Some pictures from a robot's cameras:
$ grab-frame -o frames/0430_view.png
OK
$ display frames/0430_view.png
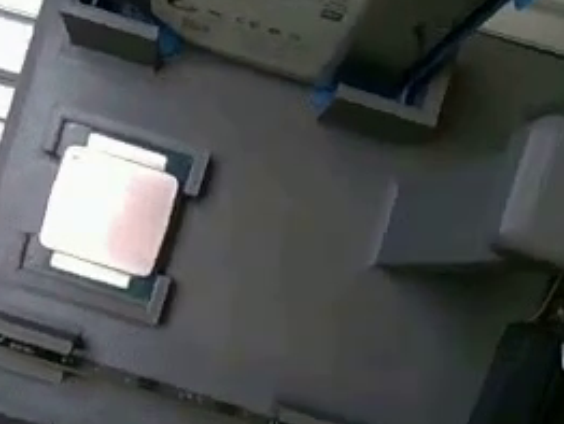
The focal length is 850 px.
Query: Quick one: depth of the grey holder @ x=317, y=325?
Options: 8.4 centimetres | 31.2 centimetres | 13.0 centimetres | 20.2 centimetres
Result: 31.2 centimetres
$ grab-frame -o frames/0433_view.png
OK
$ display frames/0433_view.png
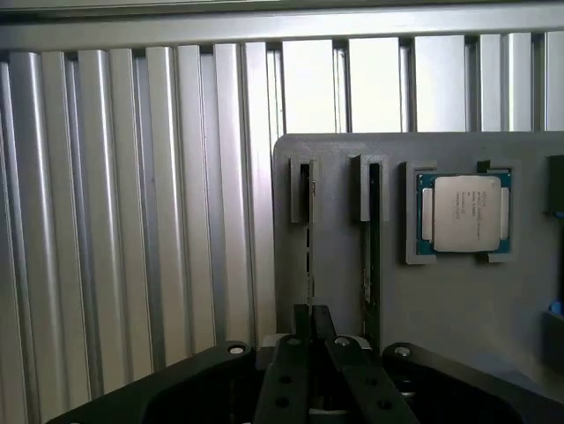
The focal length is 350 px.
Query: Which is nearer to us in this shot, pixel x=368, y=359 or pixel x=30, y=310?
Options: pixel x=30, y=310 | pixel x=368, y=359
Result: pixel x=368, y=359
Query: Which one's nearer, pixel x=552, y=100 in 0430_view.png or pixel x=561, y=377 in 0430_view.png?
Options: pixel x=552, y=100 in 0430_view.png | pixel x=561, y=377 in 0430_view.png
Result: pixel x=561, y=377 in 0430_view.png
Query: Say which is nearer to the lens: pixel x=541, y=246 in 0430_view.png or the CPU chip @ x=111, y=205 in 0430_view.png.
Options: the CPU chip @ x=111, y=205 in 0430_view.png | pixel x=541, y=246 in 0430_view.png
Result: pixel x=541, y=246 in 0430_view.png
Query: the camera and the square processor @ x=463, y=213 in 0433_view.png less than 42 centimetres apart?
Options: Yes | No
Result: Yes
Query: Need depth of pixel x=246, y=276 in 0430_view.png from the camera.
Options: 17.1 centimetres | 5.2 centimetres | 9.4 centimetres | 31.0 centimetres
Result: 31.0 centimetres
